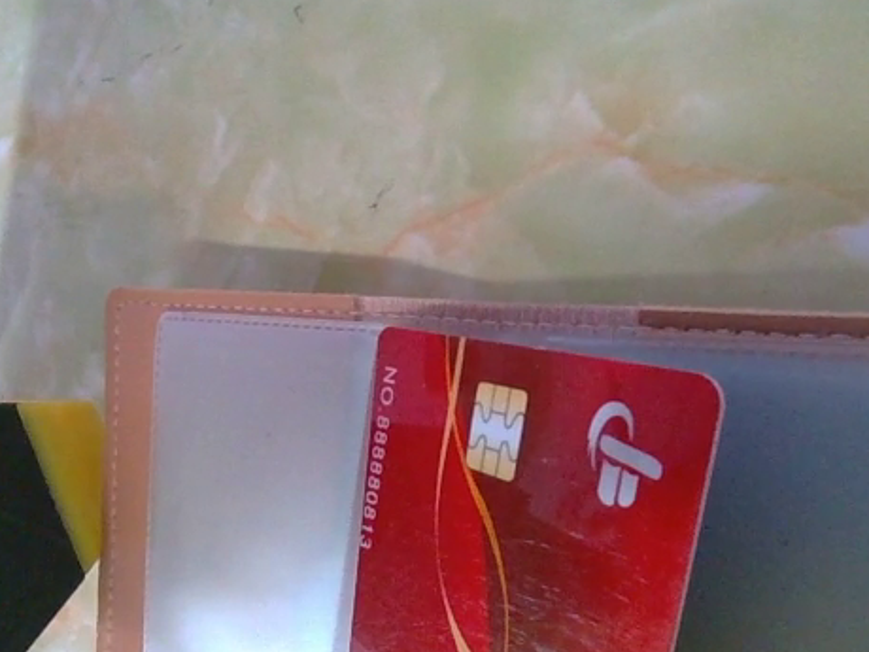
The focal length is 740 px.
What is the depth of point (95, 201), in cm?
18.2
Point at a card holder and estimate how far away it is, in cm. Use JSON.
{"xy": [127, 539], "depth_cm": 14.6}
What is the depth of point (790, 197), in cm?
8.5
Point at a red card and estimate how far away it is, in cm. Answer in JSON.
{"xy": [546, 596], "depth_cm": 8.1}
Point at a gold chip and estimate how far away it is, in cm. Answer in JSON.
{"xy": [497, 431], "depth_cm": 8.3}
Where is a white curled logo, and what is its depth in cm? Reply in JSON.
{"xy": [622, 454], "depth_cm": 7.4}
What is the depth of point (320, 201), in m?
0.133
